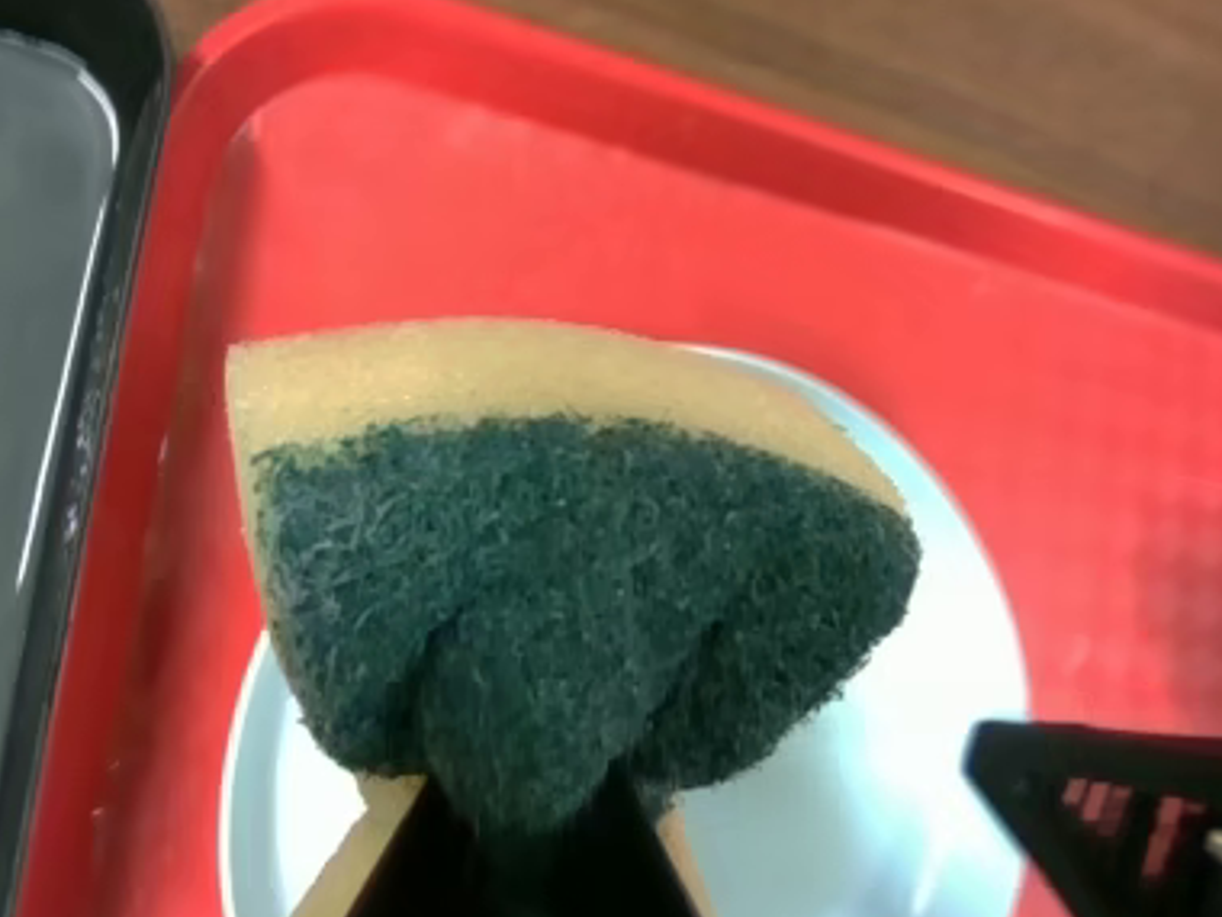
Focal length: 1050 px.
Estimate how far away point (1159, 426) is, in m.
0.306
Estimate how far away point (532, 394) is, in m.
0.083
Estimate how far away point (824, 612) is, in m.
0.087
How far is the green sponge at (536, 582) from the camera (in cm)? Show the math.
Real span ≈ 5.2 cm
Edge pixels: (273, 627), (907, 521)
Span in pixels = √((907 − 273)² + (627 − 521)²) = 643 px
Depth = focal length × real span ÷ span in pixels = 1050 × 5.2 ÷ 643 = 8.5 cm
